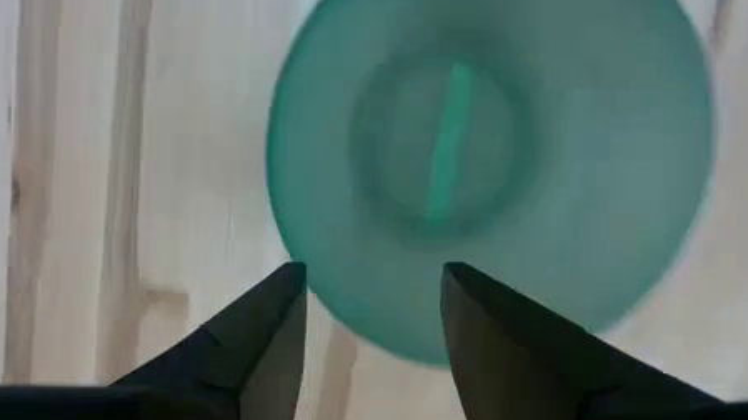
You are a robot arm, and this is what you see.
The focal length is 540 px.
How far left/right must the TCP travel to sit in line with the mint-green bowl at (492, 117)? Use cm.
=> 7.4 centimetres to the right.
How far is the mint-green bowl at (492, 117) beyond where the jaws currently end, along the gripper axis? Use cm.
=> About 17.0 centimetres.
